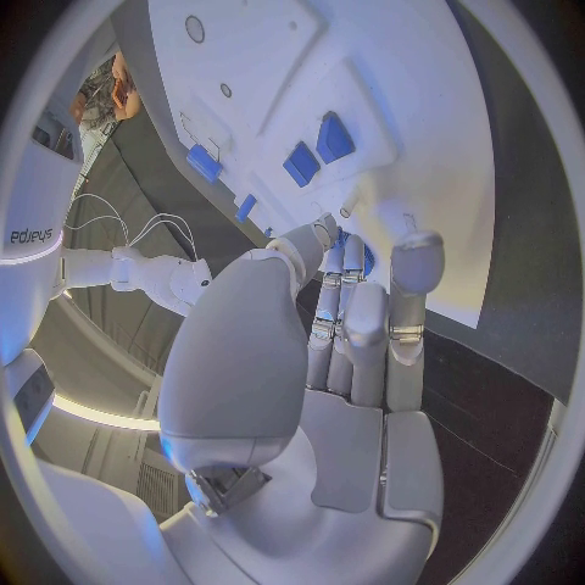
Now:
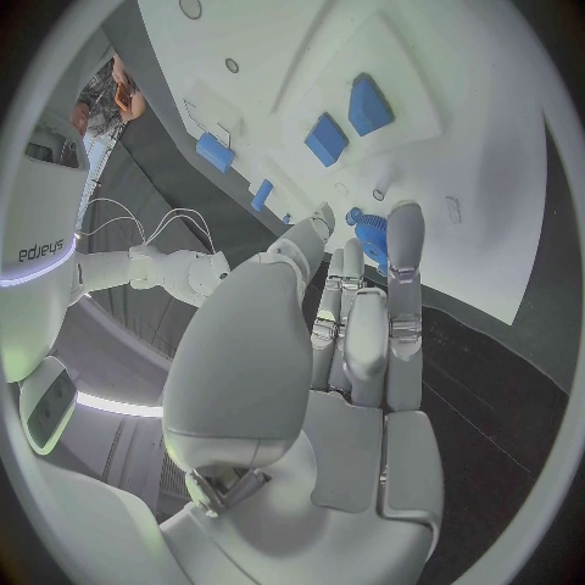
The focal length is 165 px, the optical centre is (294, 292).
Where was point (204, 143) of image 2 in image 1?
[194, 153]
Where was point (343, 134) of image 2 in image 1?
[315, 160]
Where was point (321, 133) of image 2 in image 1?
[296, 158]
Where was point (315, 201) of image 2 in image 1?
[295, 216]
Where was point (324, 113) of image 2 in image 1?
[300, 142]
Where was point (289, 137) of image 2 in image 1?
[272, 158]
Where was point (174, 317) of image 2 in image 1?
[152, 325]
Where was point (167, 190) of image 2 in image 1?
[153, 194]
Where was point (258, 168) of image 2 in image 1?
[244, 183]
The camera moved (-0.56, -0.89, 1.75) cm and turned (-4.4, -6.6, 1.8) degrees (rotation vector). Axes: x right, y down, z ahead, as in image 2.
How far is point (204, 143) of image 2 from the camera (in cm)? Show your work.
In image 1: (194, 153)
Lens distortion: too large to triangulate
Depth ≈ 20.0 cm
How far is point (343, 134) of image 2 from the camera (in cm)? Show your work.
In image 1: (315, 160)
Lens distortion: too large to triangulate
Depth ≈ 8.4 cm
